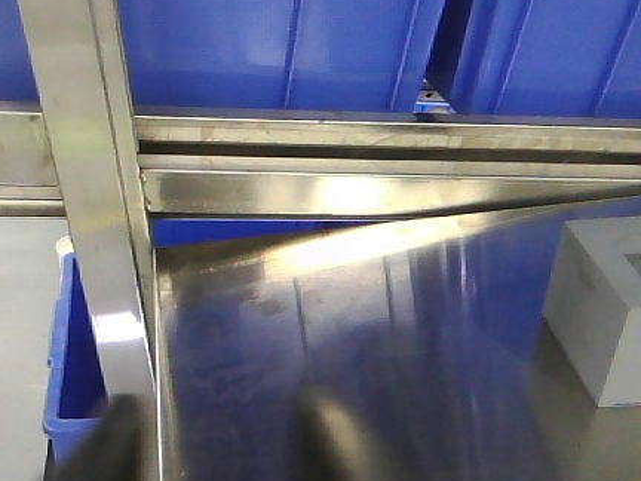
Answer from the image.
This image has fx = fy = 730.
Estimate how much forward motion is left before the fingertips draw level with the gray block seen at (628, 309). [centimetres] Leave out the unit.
26.4
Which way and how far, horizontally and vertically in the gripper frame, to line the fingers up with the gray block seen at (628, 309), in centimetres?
right by 23.0; down by 10.5
